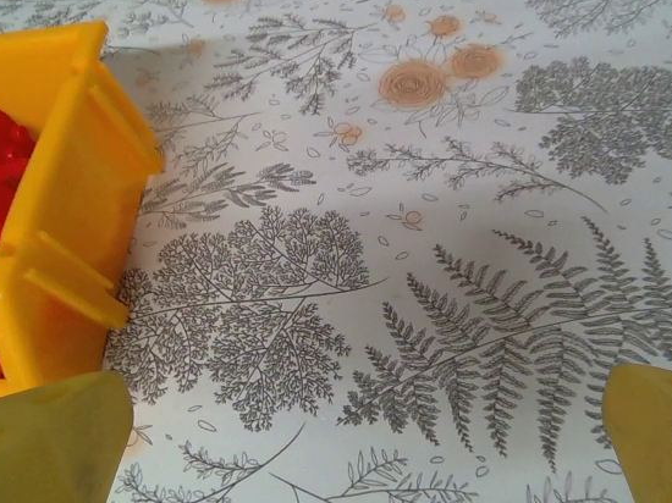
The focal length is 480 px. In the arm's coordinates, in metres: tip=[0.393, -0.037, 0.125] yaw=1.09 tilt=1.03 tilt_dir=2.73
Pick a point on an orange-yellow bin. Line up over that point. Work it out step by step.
Orange-yellow bin: at (47, 292)
Spot straight below the gripper: (399, 458)
Offset right in the picture ≈ -0.123 m
Offset up in the picture ≈ 0.051 m
Picture right, in the arm's axes = (cos(yaw), sin(yaw)) = (cos(1.09), sin(1.09)) = (0.462, 0.887)
Picture up, in the arm's axes = (-sin(yaw), cos(yaw)) = (-0.887, 0.462)
Move = offset right · picture right + offset up · picture up = -0.123 · (0.462, 0.887) + 0.051 · (-0.887, 0.462) = (-0.102, -0.086) m
Target = tip + move = (0.393, -0.037) + (-0.102, -0.086) = (0.291, -0.123) m
Length of the move = √((-0.102)² + (-0.086)²) = 0.133 m
Lined up before the move (within 0.02 m)? 0.133 ≥ 0.02, so no
